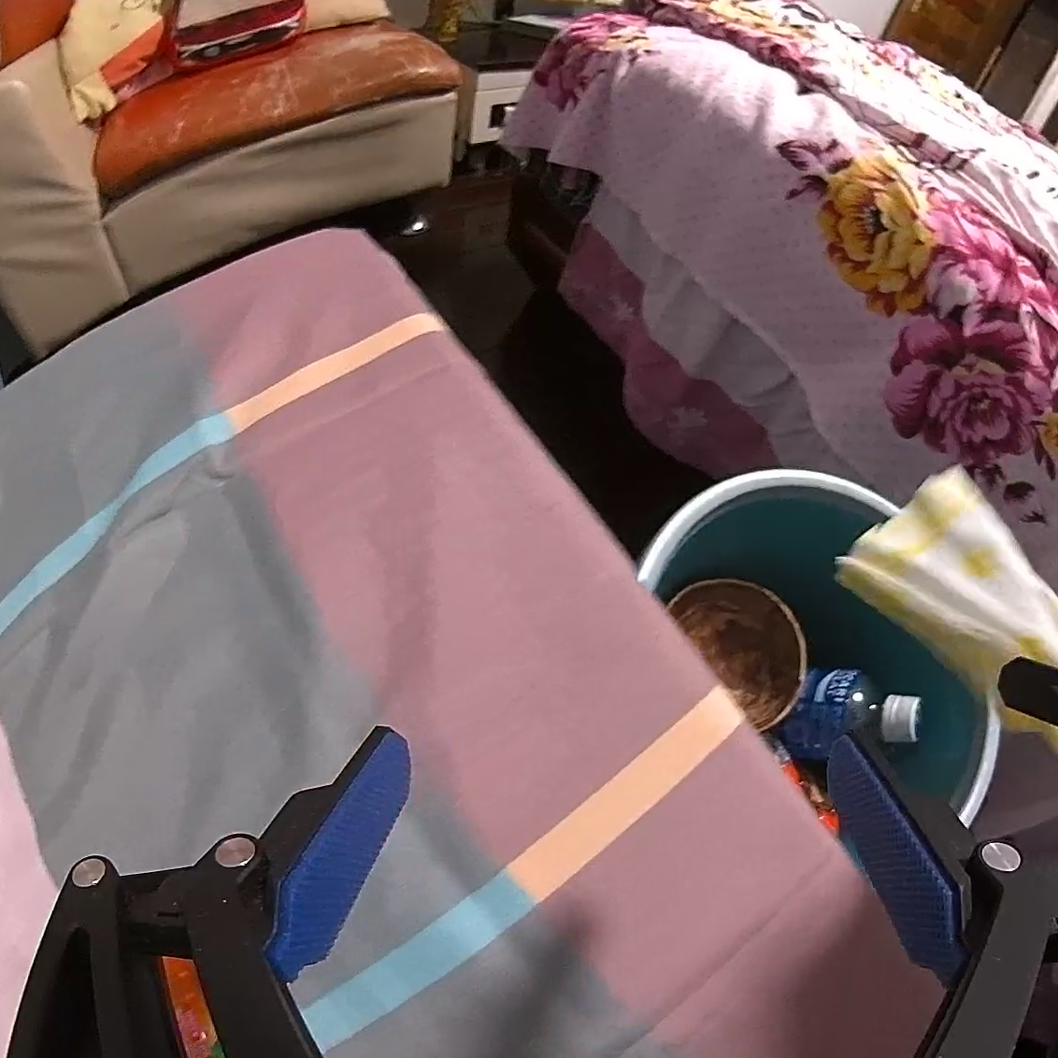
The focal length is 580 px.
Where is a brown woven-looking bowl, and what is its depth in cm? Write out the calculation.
Location: (739, 650)
Edges: (706, 581), (795, 700)
Apparent size = √((795 − 706)² + (700 − 581)²) = 149 px
Actual size ≈ 9.8 cm
Distance from the camera = focal length × actual size ÷ apparent size = 580 × 9.8 ÷ 149 = 38.1 cm
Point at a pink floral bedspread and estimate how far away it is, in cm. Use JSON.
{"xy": [959, 286], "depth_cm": 29.2}
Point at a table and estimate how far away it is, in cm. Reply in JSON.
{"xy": [305, 557], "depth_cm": 18.0}
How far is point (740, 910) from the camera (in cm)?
16.5
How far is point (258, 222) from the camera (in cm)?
69.1
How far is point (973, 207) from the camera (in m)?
0.307
